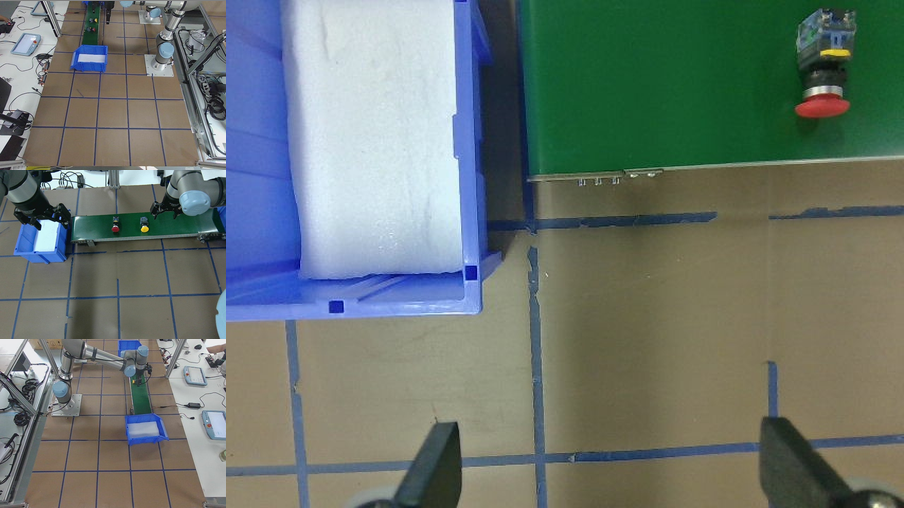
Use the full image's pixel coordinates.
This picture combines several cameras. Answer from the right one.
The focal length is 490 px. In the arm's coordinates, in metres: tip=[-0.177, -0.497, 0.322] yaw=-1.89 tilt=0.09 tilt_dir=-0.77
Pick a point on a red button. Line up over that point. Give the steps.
Red button: at (821, 65)
Spot straight below the gripper: (570, 304)
Gap right in the image ~ 0.196 m
Gap up in the image ~ 0.195 m
Image right, in the arm's axes = (cos(yaw), sin(yaw)) = (cos(-1.89), sin(-1.89)) = (-0.314, -0.949)
Image up, in the arm's axes = (-sin(yaw), cos(yaw)) = (0.949, -0.314)
Move = gap right * image right + gap up * image up = 0.196 * (-0.314, -0.949) + 0.195 * (0.949, -0.314) = (0.124, -0.247) m
Target = tip + move = (-0.177, -0.497) + (0.124, -0.247) = (-0.053, -0.744) m
Length of the move = sqrt(0.124**2 + (-0.247)**2) = 0.276 m
Already lined up (within 0.02 m)? 0.276 >= 0.02, so no
